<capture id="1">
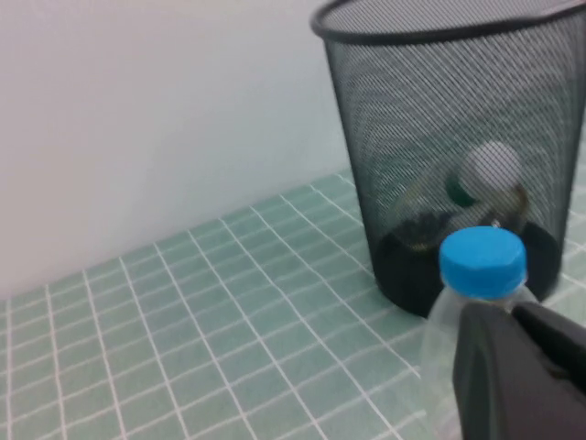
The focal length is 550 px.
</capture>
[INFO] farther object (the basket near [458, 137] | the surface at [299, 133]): surface at [299, 133]
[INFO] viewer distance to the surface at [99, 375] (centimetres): 54.4
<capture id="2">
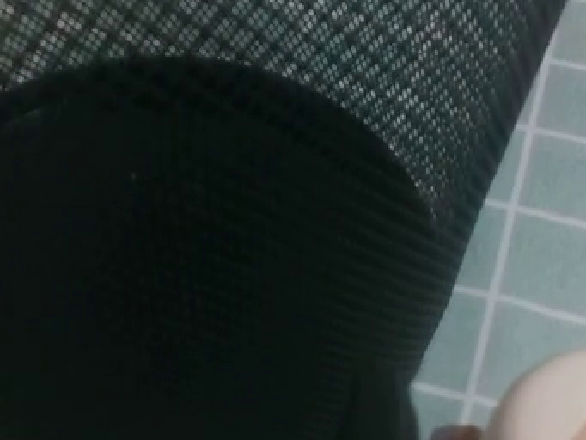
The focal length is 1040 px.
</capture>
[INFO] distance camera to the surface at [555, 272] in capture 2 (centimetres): 35.6
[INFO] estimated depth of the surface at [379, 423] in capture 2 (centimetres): 9.6
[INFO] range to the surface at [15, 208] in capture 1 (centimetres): 66.9
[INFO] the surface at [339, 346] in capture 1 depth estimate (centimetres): 50.8
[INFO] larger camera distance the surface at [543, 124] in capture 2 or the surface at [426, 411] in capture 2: surface at [543, 124] in capture 2
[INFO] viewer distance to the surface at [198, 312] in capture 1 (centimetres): 59.8
